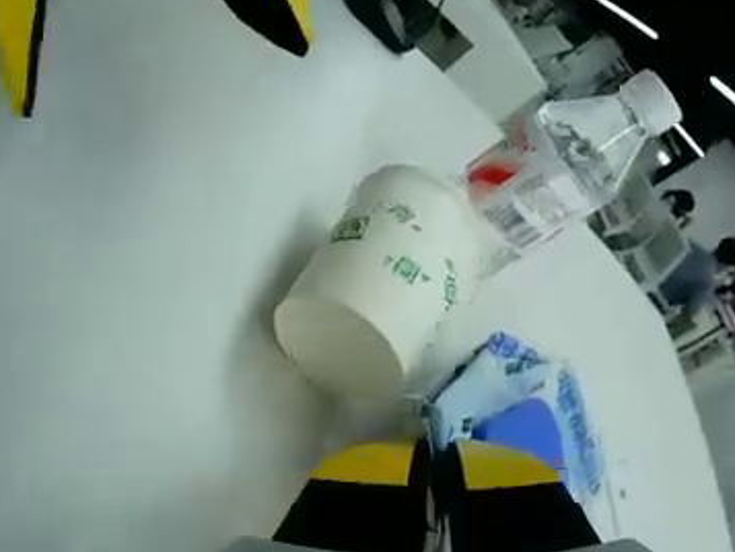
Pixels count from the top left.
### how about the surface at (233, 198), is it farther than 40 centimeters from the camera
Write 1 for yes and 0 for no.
0

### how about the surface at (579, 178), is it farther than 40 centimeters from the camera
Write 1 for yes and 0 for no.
0

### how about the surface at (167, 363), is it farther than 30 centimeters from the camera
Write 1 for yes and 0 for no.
0

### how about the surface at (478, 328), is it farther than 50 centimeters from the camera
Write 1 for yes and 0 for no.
0

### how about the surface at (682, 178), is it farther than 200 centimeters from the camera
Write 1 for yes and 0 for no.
1

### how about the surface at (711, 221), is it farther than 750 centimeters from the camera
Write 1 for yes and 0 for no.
0

